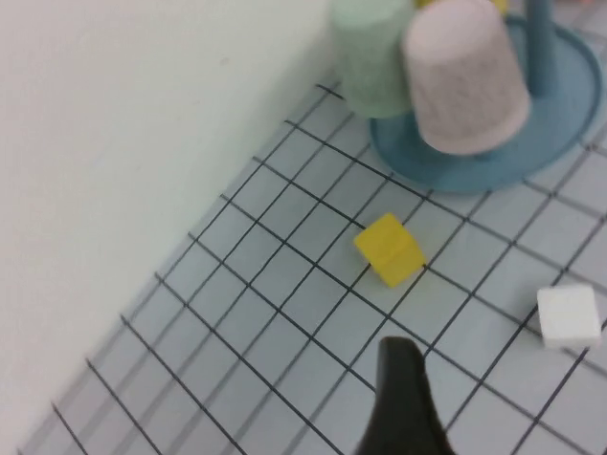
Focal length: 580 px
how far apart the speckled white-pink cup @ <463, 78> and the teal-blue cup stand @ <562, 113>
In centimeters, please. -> 15.9
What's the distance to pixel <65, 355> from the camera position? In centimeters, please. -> 57.9
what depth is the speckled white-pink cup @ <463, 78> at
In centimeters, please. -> 37.5
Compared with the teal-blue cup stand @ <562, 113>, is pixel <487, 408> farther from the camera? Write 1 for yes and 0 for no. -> 0
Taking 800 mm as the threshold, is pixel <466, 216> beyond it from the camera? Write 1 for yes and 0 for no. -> 0
